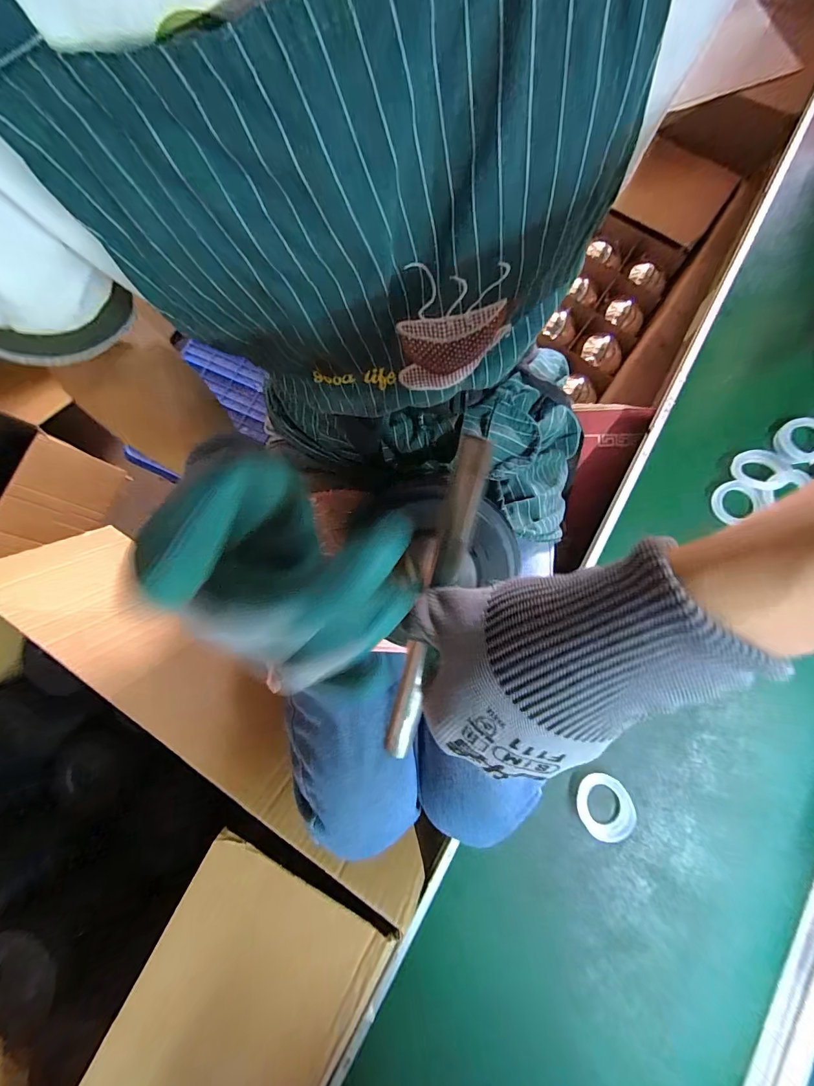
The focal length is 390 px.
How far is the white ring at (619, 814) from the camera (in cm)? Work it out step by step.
Edges: (605, 773), (605, 844)
Real span across the view ≈ 7.5 cm
Apparent span = 844 - 773 = 71 px
Depth = focal length × real span / apparent span = 390 × 7.5 / 71 = 41.2 cm
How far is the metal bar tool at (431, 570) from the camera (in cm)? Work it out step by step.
Edges: (476, 435), (386, 745)
Real span across the view ≈ 18.2 cm
Apparent span = √((476 - 386)² + (745 - 435)²) = 323 px
Depth = focal length × real span / apparent span = 390 × 18.2 / 323 = 22.0 cm
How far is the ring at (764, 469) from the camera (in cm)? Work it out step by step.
Edges: (730, 465), (791, 473)
Real span across the view ≈ 7.4 cm
Apparent span = √((791 - 730)² + (473 - 465)²) = 62 px
Depth = focal length × real span / apparent span = 390 × 7.4 / 62 = 46.5 cm
